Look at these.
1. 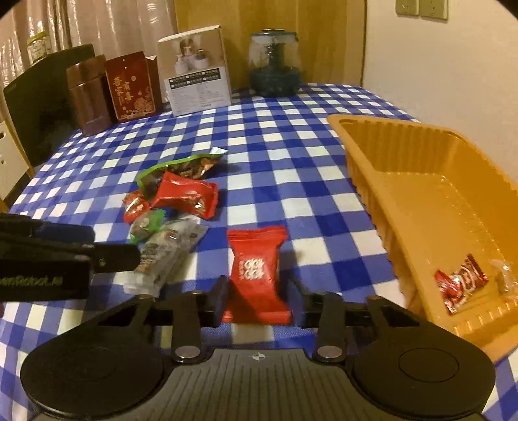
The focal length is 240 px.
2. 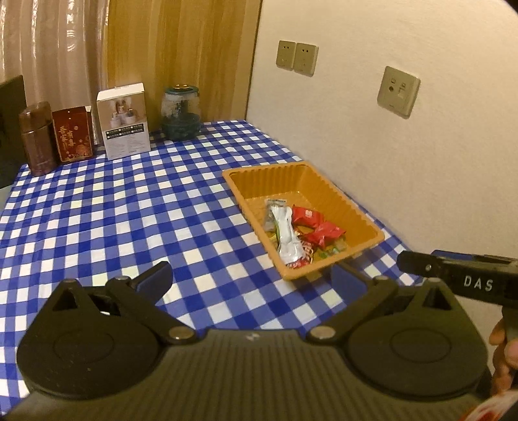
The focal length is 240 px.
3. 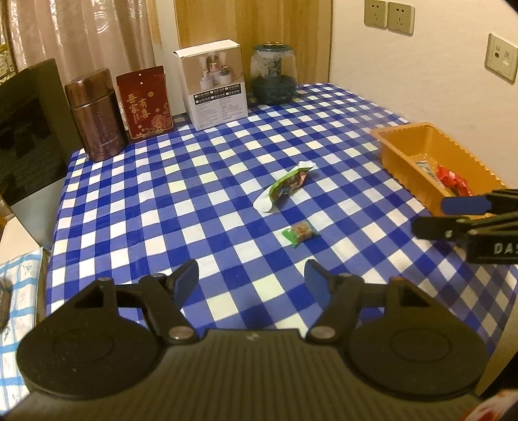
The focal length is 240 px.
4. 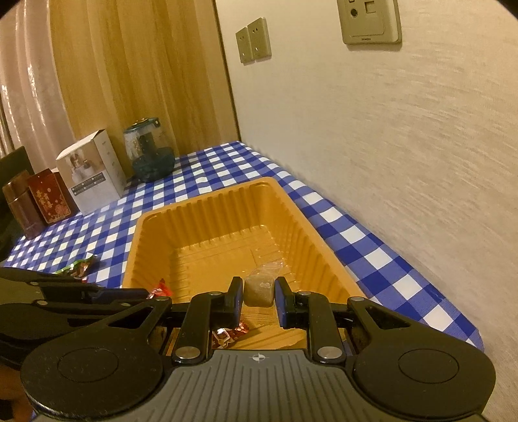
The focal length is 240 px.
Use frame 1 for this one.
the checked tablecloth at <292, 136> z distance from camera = 35 cm
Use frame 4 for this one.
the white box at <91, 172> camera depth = 50 cm
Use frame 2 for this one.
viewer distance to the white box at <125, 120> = 55 cm
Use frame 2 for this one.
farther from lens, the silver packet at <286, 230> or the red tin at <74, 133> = The red tin
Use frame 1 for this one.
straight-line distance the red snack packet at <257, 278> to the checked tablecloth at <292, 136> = 28 cm
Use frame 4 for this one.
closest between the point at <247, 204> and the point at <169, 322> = The point at <169, 322>
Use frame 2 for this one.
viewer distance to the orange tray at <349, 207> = 44 cm
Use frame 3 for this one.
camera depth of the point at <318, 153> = 44 cm
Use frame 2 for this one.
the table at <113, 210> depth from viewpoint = 44 cm
